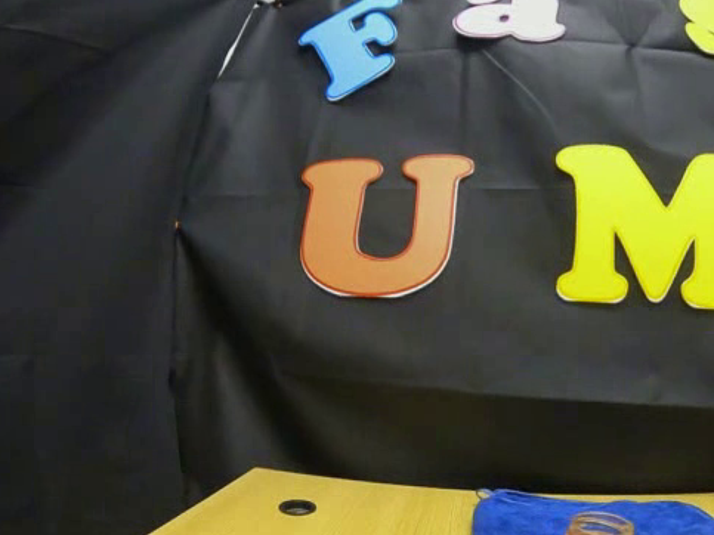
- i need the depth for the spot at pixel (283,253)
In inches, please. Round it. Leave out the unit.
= 30
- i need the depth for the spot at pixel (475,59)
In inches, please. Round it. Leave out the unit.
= 31
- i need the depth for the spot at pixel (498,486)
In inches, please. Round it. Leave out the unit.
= 23
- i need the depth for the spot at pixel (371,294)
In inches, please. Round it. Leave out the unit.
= 28
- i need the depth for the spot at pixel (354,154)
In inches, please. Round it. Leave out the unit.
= 32
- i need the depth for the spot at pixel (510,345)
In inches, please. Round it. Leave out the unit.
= 24
